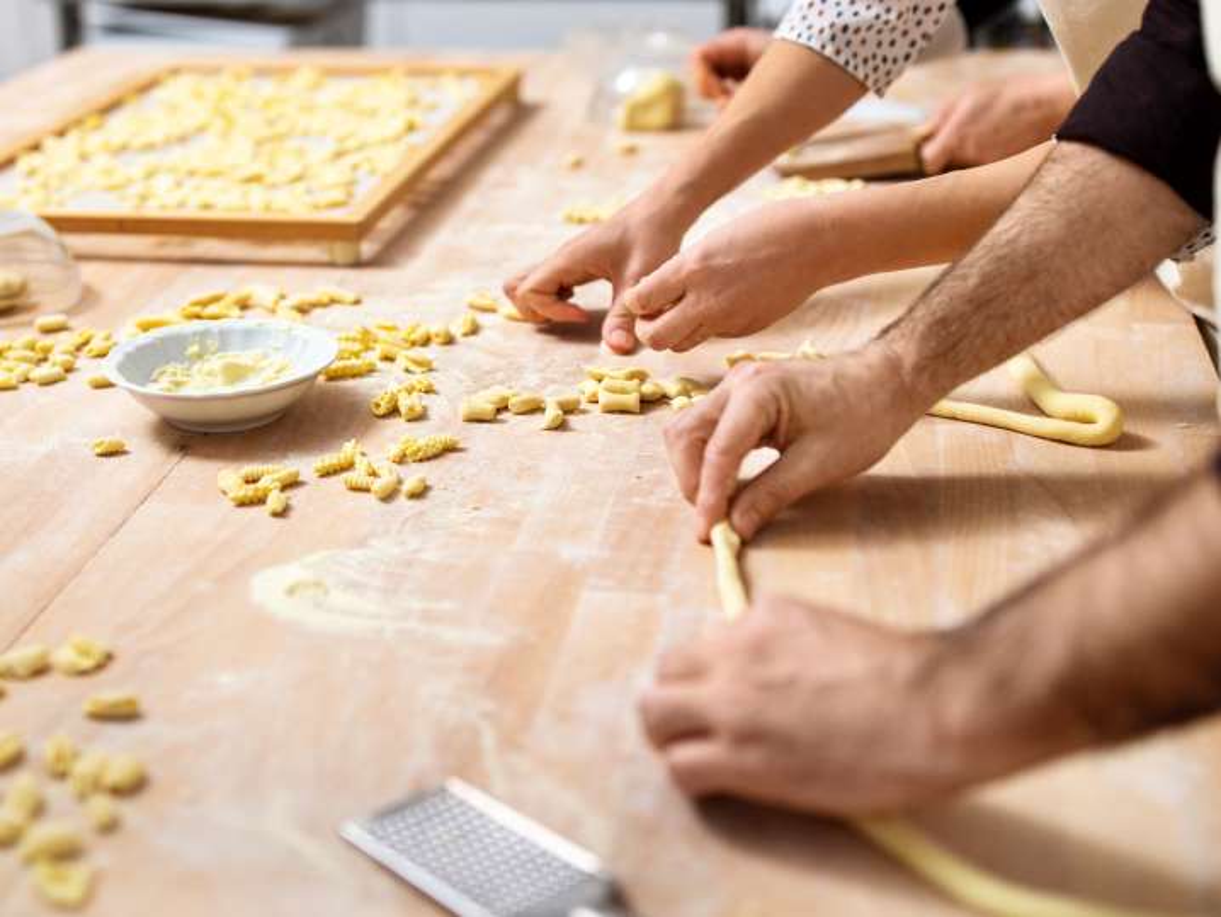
- How far is the white ceramic bowl at (232, 402) from me, looking through this camera? I need it in m. Answer in JSON.
- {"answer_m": 1.29}
- How far is point (643, 603) from me, looking through this camera? I need it in m. Answer in JSON.
- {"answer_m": 1.13}
- How far is point (562, 652) from me, looking through this camera? I need it in m. Answer in JSON.
- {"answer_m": 1.09}
- How far is point (2, 313) from me, looking through this camera? I need it in m. Answer in JSON.
- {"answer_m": 1.52}
- How far is point (531, 358) from me, looking through this camera? I need it in m. Answer in JSON.
- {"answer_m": 1.42}
